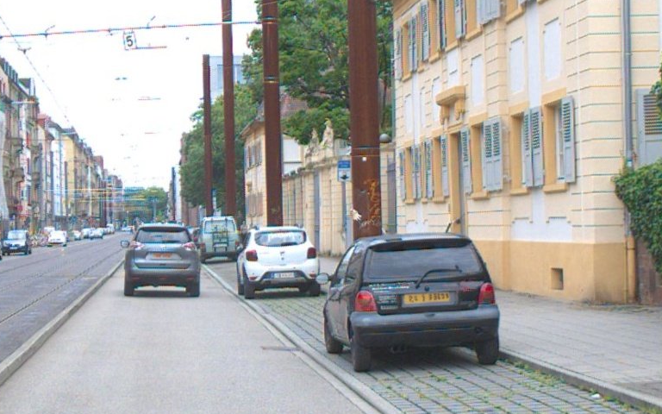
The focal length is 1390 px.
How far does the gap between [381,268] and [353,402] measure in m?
2.67

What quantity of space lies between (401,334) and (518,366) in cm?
124

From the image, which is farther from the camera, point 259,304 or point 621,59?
point 259,304

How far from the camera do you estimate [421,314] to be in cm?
1485

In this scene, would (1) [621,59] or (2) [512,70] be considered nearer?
(1) [621,59]

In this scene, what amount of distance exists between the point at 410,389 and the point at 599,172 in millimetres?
9883

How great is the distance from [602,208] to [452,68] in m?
9.29

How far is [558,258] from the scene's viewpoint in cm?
2423

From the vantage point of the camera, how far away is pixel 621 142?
22.4 meters

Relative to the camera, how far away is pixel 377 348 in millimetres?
15201

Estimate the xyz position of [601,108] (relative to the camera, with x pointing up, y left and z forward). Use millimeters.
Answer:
(1467, -4194, 22427)

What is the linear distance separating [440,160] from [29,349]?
60.7 ft

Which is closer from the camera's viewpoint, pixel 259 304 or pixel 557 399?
pixel 557 399

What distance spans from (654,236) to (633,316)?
2.41m

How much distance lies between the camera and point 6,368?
13950 millimetres

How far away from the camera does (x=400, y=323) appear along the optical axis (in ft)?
48.5

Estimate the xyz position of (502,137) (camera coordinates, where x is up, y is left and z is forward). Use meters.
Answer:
(1.27, -3.28, 27.37)

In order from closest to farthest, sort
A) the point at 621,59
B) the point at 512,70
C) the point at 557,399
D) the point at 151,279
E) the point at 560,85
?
1. the point at 557,399
2. the point at 621,59
3. the point at 560,85
4. the point at 512,70
5. the point at 151,279

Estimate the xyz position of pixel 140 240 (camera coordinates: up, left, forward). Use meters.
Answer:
(-0.73, 4.42, 32.07)

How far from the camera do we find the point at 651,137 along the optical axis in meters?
22.4

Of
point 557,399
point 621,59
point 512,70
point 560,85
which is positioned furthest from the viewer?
point 512,70

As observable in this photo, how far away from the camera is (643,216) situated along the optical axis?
2152 centimetres

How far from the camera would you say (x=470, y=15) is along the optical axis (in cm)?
2962
